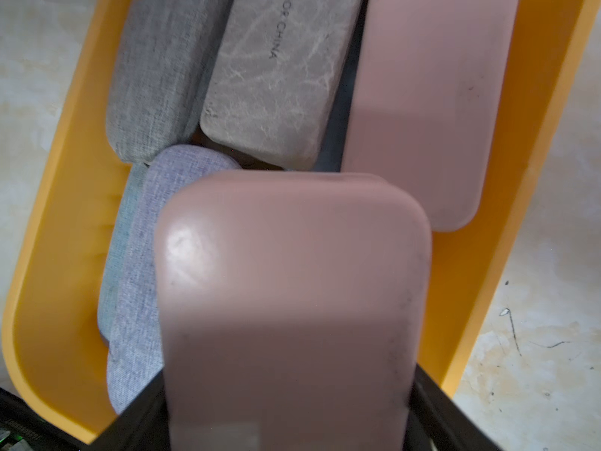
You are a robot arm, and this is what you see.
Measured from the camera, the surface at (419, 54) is 14 centimetres away.
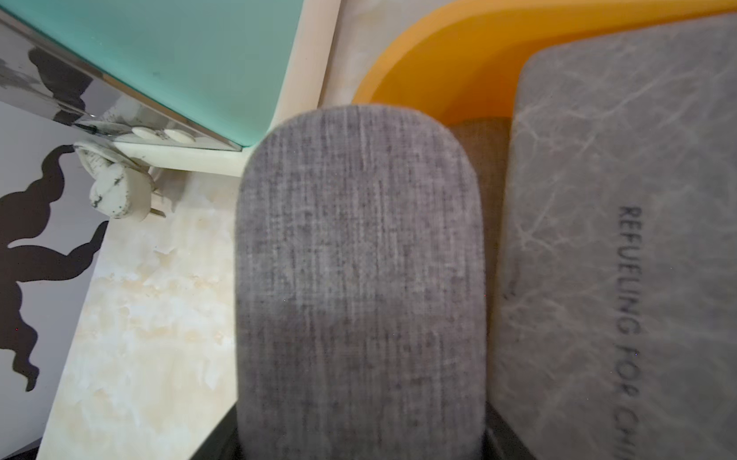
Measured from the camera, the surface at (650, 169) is 9 centimetres away.
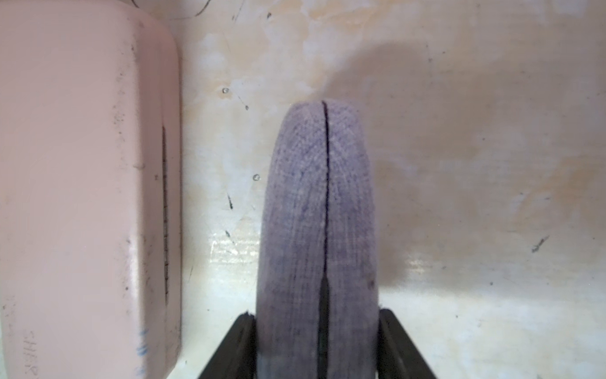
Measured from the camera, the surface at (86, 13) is 11 centimetres away.
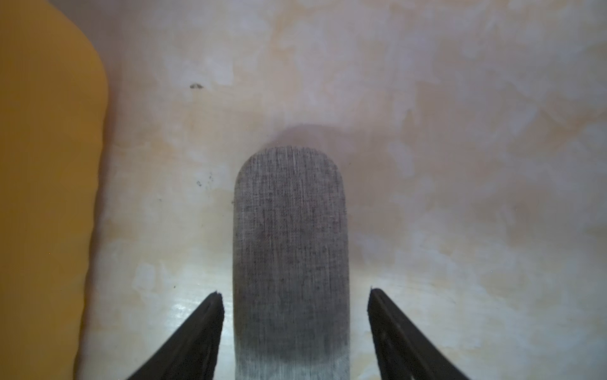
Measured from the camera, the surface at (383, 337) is 9 centimetres away.
